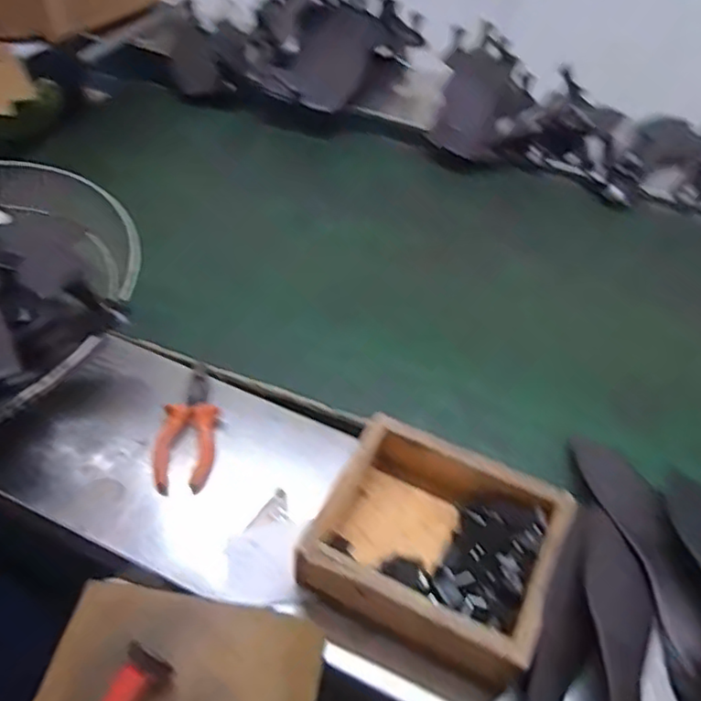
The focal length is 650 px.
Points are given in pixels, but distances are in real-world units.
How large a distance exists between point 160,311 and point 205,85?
0.428m

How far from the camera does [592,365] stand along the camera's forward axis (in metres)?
0.758

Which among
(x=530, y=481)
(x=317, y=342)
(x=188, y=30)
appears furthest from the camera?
(x=188, y=30)

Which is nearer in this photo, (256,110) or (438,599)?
(438,599)

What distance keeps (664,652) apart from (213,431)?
1.380ft

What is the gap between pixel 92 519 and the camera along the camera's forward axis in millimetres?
563

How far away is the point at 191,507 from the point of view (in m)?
0.572

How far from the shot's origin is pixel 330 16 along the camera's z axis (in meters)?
1.103

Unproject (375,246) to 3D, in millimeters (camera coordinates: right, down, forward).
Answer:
(37, -153, 963)

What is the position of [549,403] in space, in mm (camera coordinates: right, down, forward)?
(231, 61, 753)

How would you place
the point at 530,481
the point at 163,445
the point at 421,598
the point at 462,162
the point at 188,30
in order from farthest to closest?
1. the point at 188,30
2. the point at 462,162
3. the point at 163,445
4. the point at 530,481
5. the point at 421,598

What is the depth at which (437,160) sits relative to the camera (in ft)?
3.292

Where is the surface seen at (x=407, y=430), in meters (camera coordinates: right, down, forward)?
(0.050, 0.070, 0.565)

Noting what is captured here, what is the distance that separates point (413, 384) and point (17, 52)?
91.2 centimetres

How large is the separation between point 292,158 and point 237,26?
1.288 feet

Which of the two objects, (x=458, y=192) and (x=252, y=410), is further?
(x=458, y=192)

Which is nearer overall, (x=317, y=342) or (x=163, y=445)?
(x=163, y=445)

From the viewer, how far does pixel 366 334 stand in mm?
748

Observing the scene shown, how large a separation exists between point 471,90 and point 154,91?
0.518 meters

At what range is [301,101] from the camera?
1.025m

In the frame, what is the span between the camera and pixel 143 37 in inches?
47.07

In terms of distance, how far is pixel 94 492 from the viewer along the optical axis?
58.4 cm

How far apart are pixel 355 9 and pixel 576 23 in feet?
3.601
